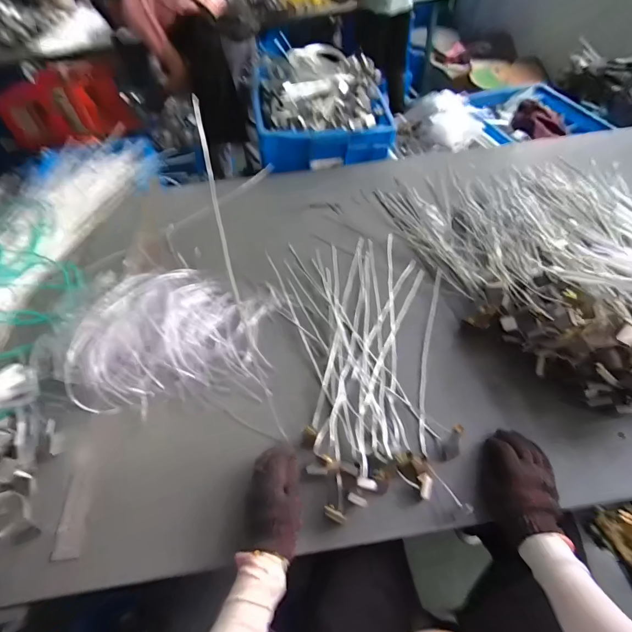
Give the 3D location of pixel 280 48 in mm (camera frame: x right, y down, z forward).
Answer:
(-120, -907, 1265)

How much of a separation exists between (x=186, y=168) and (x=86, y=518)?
1.266m

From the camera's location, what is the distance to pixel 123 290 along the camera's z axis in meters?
0.776

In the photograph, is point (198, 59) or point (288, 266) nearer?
point (288, 266)

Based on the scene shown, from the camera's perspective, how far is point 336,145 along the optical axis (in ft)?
3.770

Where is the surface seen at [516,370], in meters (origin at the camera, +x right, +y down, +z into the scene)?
(0.366, 0.100, 0.682)

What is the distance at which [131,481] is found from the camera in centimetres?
62.1

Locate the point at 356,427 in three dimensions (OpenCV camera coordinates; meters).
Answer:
(0.067, 0.184, 0.615)

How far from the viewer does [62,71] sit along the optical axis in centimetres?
201.3

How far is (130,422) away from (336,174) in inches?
35.33

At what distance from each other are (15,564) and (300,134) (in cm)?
111.9

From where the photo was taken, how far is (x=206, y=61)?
1.766 m

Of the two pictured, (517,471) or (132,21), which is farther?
(132,21)

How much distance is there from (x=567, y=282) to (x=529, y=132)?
111.0 cm

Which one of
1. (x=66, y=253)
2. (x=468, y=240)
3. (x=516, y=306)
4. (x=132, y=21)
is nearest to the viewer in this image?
(x=516, y=306)

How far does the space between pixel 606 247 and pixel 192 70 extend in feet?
6.292

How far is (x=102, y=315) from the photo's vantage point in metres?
0.729

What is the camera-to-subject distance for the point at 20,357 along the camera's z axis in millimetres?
761

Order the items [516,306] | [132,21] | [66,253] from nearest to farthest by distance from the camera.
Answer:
[516,306]
[66,253]
[132,21]

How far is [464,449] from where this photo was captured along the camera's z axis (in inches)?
23.91

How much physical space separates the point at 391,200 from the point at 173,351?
0.699m

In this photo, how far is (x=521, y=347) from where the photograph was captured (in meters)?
0.701

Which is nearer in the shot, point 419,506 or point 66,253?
point 419,506
